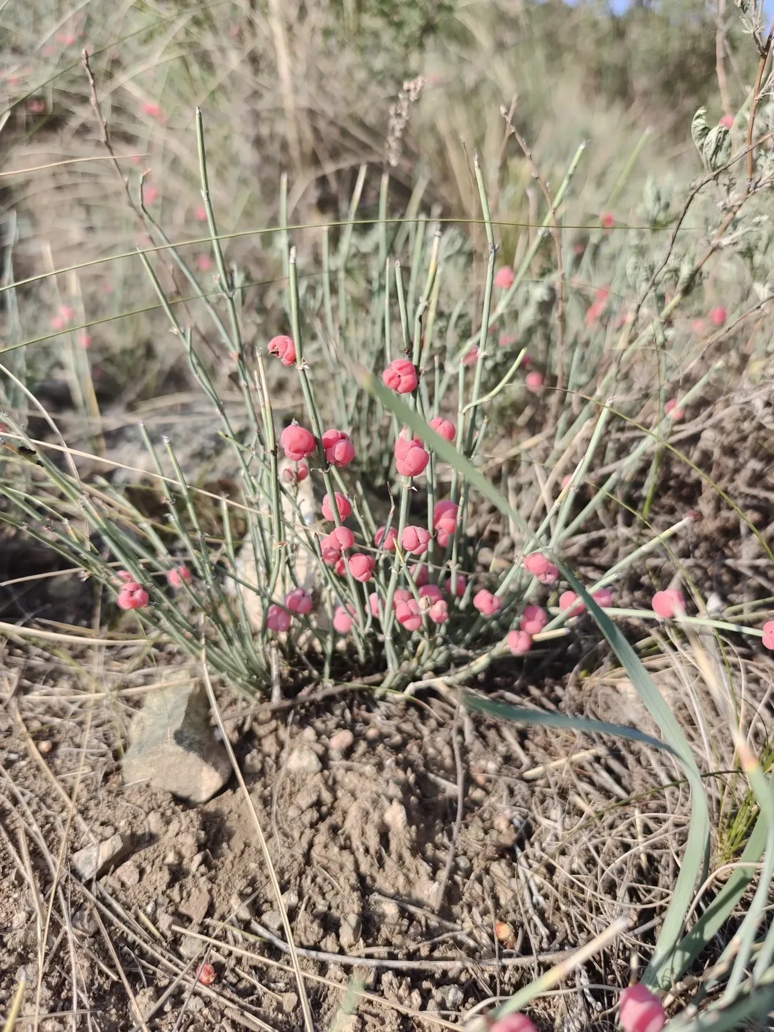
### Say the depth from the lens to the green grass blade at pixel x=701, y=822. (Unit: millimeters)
129

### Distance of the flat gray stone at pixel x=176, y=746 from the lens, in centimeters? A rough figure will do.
19

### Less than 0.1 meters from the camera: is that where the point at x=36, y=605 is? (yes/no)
no

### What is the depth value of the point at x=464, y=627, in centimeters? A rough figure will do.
21

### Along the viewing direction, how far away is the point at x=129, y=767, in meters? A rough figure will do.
0.19

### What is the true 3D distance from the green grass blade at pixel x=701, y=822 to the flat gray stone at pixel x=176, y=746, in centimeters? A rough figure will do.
12

